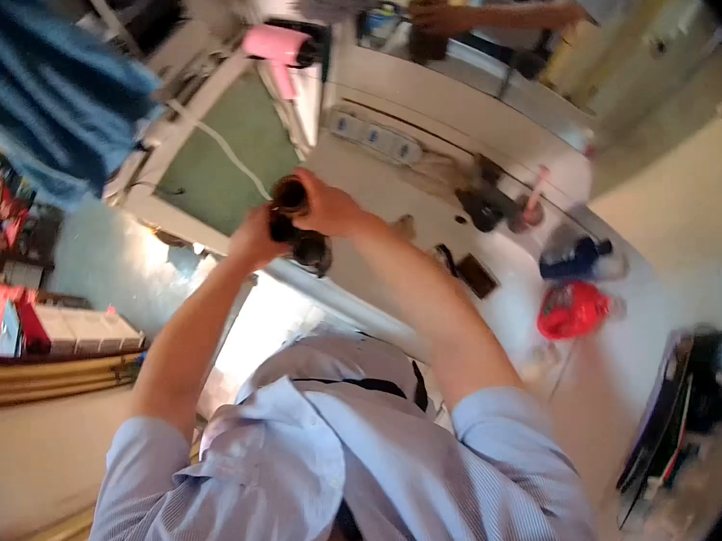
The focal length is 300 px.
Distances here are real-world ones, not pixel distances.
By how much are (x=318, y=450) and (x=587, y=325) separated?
52.9 centimetres

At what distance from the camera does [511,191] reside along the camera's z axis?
0.598m

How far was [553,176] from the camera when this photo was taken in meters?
0.527

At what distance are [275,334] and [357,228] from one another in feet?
3.241

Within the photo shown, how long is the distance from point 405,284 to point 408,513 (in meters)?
0.248

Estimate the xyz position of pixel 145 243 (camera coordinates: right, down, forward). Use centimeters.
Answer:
(-124.1, -16.1, 138.5)

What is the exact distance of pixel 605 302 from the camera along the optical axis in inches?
16.12

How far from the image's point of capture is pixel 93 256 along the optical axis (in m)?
1.376

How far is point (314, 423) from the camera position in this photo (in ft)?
0.825

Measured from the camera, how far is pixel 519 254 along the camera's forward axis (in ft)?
2.235

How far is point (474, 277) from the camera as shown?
0.767 meters

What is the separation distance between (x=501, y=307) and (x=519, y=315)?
0.195ft

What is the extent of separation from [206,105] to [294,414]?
0.558 meters

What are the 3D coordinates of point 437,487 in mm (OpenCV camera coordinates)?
(56, 150, 160)

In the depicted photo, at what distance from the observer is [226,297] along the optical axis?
36.0 cm

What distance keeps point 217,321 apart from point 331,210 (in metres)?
0.225

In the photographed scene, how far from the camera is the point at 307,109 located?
668 millimetres

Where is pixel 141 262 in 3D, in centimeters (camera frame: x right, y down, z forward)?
(-127.2, -4.8, 138.6)
